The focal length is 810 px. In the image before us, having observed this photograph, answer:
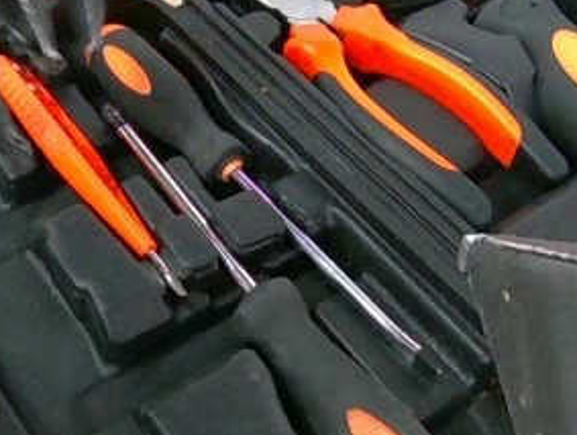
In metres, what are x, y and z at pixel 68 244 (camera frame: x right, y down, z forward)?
(-0.065, 0.008, 0.235)

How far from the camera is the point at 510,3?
0.32 meters

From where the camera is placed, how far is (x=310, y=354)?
217mm

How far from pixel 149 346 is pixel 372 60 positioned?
0.14 m

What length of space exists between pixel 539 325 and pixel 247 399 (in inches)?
5.17

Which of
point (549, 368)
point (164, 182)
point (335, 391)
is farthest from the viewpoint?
point (164, 182)

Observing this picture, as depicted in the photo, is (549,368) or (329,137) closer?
(549,368)

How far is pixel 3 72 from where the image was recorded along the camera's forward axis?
0.907 ft

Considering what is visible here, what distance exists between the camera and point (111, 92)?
0.925 ft

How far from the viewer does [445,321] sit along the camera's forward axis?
23.3 centimetres

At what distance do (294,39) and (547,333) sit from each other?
0.22 m

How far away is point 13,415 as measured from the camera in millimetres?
200

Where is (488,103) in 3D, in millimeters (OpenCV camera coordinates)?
(65, -38, 281)

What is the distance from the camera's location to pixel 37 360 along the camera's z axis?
9.03 inches

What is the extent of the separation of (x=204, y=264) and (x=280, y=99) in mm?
72

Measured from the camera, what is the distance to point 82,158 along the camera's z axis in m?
0.26

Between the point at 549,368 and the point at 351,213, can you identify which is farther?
the point at 351,213

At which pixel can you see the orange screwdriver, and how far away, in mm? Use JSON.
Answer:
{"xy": [72, 166], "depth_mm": 253}
